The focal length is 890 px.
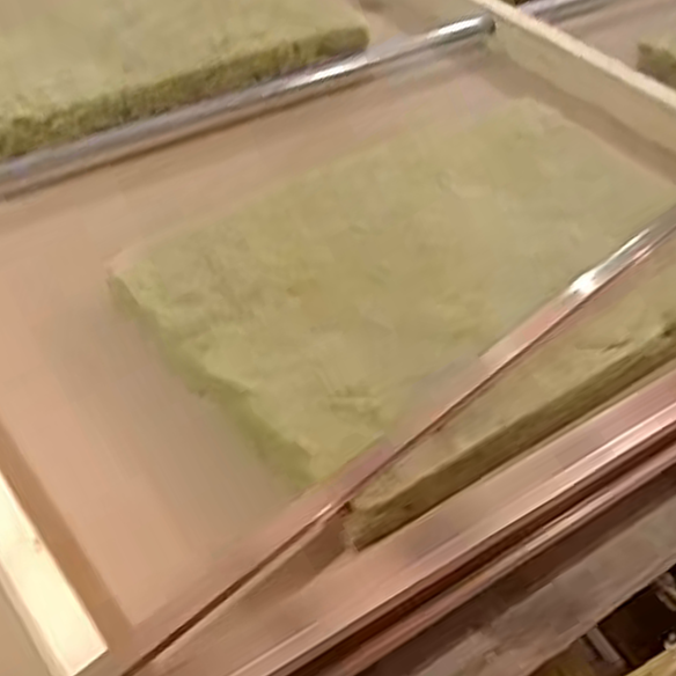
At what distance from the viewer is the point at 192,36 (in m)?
0.94

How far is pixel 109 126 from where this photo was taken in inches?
33.93

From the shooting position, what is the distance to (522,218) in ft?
2.42

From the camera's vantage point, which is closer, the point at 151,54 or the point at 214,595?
the point at 214,595

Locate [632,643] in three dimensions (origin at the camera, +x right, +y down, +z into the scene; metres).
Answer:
(0.499, 0.518, 1.487)

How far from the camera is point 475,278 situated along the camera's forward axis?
0.66 metres

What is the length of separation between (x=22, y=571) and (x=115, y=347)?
25.4 centimetres

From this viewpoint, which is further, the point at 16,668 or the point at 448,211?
the point at 448,211

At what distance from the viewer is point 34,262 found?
732 millimetres

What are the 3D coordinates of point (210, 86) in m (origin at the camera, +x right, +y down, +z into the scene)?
(-0.129, -0.250, 0.910)

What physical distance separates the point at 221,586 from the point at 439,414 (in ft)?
0.56

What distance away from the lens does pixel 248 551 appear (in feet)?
1.66

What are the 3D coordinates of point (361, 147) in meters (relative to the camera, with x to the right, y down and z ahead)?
(0.021, -0.175, 0.847)

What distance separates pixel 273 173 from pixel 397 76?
249 millimetres

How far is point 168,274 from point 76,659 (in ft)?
1.01

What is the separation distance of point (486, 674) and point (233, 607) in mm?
189

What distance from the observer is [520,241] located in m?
0.70

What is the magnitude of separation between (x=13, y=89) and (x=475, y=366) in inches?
21.07

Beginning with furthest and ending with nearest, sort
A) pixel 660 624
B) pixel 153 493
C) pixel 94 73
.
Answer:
pixel 660 624 > pixel 94 73 > pixel 153 493

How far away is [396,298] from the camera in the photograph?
2.116 feet

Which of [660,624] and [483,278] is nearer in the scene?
[483,278]

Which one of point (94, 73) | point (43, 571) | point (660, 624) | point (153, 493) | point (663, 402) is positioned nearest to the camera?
point (43, 571)

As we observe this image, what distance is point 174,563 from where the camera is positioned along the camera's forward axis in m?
0.51
